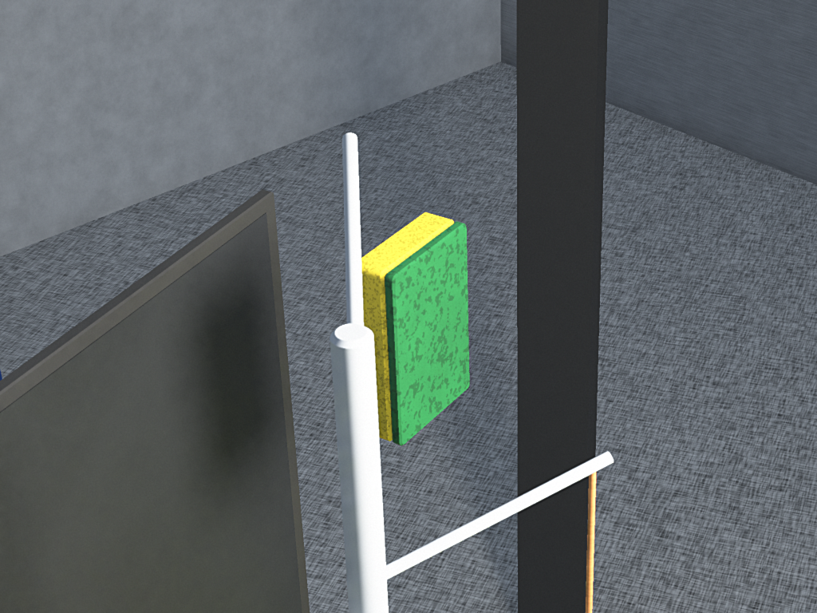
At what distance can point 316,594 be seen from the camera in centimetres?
265.8

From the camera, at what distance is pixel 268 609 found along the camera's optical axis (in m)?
1.025

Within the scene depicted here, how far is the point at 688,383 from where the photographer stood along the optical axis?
123.39 inches

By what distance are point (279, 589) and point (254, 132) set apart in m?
3.049

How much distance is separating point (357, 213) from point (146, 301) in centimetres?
16.5

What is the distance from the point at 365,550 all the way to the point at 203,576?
1.037 feet

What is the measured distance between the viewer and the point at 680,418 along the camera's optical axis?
9.964 feet

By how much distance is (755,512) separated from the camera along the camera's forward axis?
9.172 feet

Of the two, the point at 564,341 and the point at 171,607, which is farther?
the point at 564,341

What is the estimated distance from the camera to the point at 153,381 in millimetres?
859

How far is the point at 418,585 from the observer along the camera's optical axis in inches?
105.00

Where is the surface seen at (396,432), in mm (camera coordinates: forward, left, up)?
(812, 6, -61)

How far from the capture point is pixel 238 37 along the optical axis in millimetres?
3867

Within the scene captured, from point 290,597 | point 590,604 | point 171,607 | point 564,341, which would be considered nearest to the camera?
point 590,604

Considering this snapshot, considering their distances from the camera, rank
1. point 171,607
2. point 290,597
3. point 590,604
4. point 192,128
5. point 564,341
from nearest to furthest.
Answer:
point 590,604 < point 171,607 < point 290,597 < point 564,341 < point 192,128

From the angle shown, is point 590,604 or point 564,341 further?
point 564,341

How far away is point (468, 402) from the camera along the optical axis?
310.5cm

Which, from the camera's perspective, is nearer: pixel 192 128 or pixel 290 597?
pixel 290 597

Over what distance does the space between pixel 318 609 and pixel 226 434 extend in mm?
1741

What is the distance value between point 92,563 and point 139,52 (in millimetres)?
2964

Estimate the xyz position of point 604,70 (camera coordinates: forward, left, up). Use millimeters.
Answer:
(2064, -243, 292)

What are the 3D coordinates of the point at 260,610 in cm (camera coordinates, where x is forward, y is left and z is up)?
(101.6, 9.0, -18.5)

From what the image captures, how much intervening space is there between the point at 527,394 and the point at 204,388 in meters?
1.442
